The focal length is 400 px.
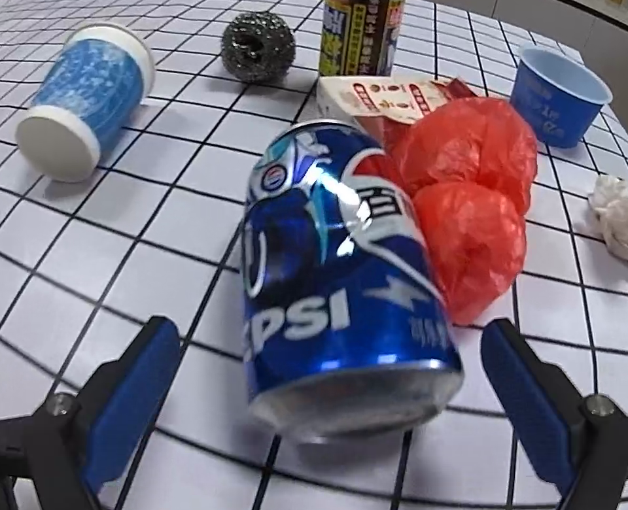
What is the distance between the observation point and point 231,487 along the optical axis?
0.11 metres

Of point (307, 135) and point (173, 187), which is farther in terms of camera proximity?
point (173, 187)

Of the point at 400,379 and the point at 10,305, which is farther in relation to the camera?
the point at 10,305

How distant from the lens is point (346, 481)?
4.60 inches

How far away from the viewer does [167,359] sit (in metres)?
0.11

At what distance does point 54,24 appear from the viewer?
1.074 feet

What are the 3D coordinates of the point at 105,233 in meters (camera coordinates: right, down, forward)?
(-0.096, -0.008, 0.167)

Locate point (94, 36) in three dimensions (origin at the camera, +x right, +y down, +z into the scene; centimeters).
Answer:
(-12.3, -11.6, 17.3)

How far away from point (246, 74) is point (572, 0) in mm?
1552

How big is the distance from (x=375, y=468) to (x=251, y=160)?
0.507ft

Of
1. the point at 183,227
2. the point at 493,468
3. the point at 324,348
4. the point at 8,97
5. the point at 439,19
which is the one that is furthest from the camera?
the point at 439,19

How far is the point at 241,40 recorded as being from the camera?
8.73 inches

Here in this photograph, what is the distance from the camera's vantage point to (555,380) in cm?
7.8

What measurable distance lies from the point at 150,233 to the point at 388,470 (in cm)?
13.6

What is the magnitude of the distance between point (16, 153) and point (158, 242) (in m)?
0.13

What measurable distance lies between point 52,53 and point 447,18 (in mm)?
413

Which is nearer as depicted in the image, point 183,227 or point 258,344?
point 258,344

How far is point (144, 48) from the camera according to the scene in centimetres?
19.5

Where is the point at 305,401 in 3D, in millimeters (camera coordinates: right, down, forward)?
(-2, 34, 89)

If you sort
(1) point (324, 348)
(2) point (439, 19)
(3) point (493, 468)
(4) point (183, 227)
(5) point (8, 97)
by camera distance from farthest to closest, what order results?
(2) point (439, 19) → (5) point (8, 97) → (4) point (183, 227) → (3) point (493, 468) → (1) point (324, 348)

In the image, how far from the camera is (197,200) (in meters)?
0.18

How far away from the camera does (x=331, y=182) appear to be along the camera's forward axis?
0.11 metres

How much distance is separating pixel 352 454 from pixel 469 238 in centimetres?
8.1
